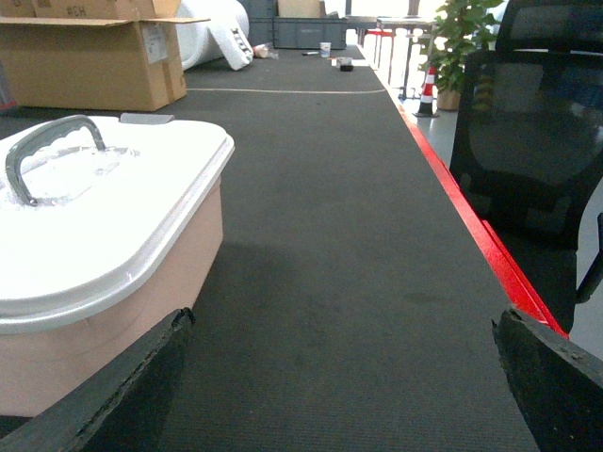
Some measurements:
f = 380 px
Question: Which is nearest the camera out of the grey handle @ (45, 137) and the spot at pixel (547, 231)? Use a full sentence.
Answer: Comparing the grey handle @ (45, 137) and the spot at pixel (547, 231), the smaller distance from the camera belongs to the grey handle @ (45, 137).

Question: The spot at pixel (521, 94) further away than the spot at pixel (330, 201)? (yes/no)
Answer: Yes

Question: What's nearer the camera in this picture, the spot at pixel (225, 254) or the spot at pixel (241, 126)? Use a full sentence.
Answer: In the comparison between the spot at pixel (225, 254) and the spot at pixel (241, 126), the closer to the camera is the spot at pixel (225, 254).

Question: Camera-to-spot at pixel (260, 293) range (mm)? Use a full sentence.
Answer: The z-distance from the camera to the spot at pixel (260, 293) is 436 millimeters.

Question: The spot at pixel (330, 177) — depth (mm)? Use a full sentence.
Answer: Measured from the camera, the spot at pixel (330, 177) is 738 millimeters away.

